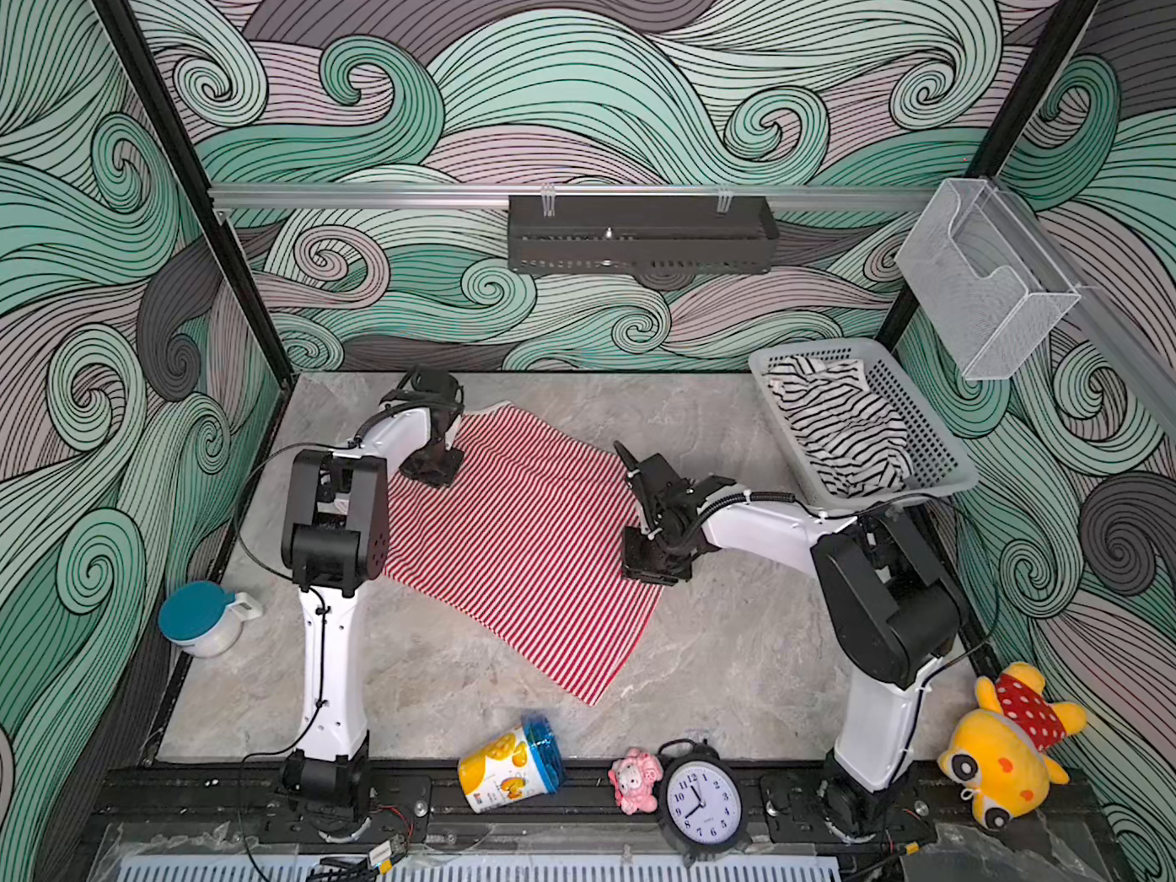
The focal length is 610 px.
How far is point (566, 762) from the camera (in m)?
0.80
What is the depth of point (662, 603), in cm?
92.3
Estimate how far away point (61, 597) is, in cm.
71.2
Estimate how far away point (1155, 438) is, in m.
0.69
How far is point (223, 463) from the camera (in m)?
1.06
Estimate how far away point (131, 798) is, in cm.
75.8
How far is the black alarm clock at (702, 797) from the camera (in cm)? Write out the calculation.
Opposite edges: (659, 805), (744, 789)
Physical span ≈ 10.5 cm
Span in the image = √((744 - 659)² + (805 - 789)²) = 86 px
Depth = focal length · physical span / span in the image = 610 · 10.5 / 86 = 74.5 cm
